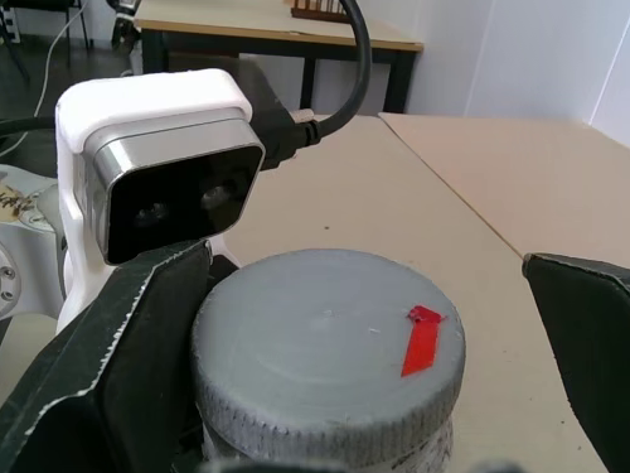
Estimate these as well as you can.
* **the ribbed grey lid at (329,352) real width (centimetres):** 4.3
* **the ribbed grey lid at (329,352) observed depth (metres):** 0.075
